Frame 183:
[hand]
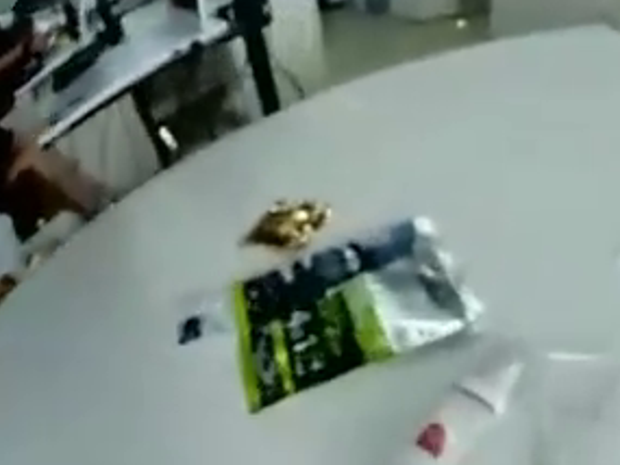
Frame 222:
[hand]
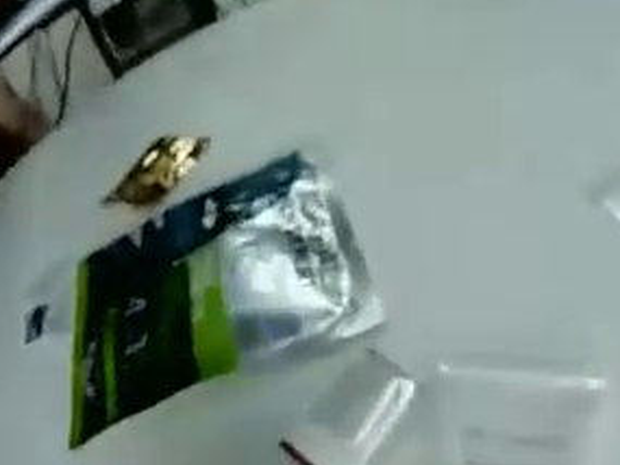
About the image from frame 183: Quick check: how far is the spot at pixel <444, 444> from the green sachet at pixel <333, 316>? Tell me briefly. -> Somewhere around 0.13 m.
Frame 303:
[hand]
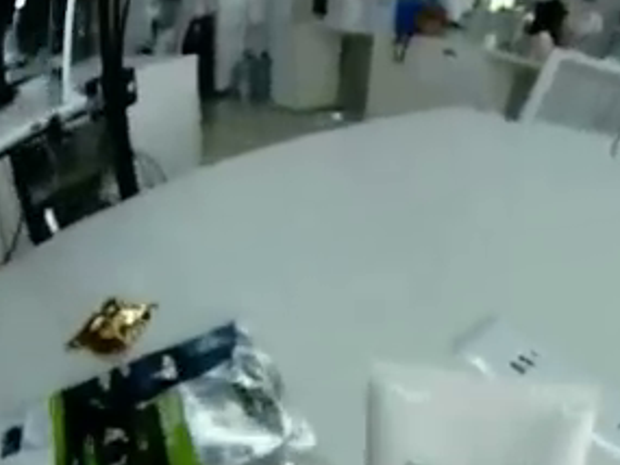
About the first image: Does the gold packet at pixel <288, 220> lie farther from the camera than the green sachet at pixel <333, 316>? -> Yes.
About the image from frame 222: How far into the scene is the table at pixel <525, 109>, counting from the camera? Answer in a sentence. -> It's roughly 0.24 m from the lens.
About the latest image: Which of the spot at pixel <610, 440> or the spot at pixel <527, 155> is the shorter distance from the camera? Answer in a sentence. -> It's the spot at pixel <610, 440>.
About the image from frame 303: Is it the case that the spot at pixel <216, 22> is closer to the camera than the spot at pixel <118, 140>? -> No.
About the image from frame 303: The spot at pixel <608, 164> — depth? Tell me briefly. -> Looks like 0.66 m.
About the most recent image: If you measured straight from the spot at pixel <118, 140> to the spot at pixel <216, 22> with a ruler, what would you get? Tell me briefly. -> About 3.80 m.
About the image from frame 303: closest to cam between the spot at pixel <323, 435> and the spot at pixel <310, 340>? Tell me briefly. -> The spot at pixel <323, 435>, I think.
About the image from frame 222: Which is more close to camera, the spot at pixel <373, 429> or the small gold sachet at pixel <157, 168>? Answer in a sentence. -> Pretty sure it's the spot at pixel <373, 429>.
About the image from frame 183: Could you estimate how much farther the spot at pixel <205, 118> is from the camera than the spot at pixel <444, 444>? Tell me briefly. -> 2.11 m behind.
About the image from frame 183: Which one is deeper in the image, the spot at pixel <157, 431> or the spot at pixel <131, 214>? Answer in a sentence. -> The spot at pixel <131, 214> is the farther one.
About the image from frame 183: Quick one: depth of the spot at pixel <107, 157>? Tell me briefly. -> About 1.66 m from the camera.
